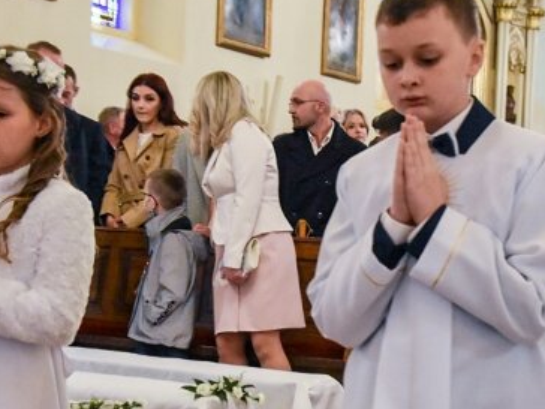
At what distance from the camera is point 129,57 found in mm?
10804

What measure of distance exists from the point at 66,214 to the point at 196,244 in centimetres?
374

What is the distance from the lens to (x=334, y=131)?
7.37 metres

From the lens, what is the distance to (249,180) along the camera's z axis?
6112 mm

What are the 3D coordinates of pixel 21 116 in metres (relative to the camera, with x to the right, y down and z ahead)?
(-0.59, -0.21, 3.03)

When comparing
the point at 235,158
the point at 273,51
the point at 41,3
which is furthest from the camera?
the point at 273,51

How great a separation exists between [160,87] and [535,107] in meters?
13.5

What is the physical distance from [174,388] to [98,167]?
9.73 ft

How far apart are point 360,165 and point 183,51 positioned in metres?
8.93

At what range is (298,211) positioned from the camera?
7.47m

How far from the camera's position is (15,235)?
2952 mm

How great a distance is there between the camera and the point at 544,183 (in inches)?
92.0

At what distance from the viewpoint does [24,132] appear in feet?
9.99

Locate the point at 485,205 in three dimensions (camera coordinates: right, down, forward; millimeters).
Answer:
(397, 2, 2327)

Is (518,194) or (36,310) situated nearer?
(518,194)

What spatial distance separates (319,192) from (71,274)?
4515mm

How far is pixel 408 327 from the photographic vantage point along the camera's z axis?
228 cm

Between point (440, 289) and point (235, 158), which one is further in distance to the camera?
point (235, 158)

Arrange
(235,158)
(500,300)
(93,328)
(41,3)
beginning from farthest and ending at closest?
(41,3)
(93,328)
(235,158)
(500,300)

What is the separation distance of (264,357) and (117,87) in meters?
4.84

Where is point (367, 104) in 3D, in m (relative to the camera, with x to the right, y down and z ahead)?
(1.09, -1.15, 14.45)

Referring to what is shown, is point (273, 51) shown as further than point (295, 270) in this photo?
Yes

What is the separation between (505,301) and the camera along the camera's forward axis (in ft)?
7.27
